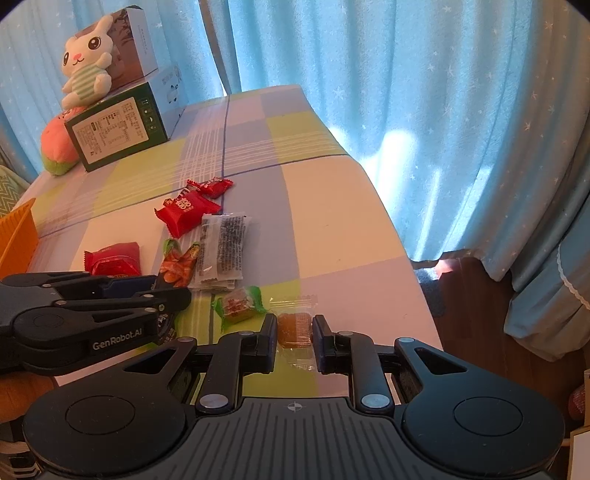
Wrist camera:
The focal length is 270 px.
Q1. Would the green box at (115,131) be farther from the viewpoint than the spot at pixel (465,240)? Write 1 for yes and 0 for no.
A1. 0

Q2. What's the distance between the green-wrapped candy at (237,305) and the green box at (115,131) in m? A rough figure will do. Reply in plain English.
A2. Measured in 3D, the distance from the green-wrapped candy at (237,305) to the green box at (115,131) is 0.45 meters.

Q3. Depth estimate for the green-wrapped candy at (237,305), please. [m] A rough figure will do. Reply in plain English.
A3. The camera's distance to the green-wrapped candy at (237,305) comes out to 0.21 meters.

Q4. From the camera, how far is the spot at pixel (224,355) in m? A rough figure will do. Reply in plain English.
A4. The spot at pixel (224,355) has a depth from the camera of 0.08 meters.

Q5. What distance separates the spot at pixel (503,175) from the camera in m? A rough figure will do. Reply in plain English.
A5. The camera's distance to the spot at pixel (503,175) comes out to 0.73 meters.

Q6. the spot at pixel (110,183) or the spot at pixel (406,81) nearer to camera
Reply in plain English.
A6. Measured from the camera, the closer of the spot at pixel (110,183) and the spot at pixel (406,81) is the spot at pixel (110,183).

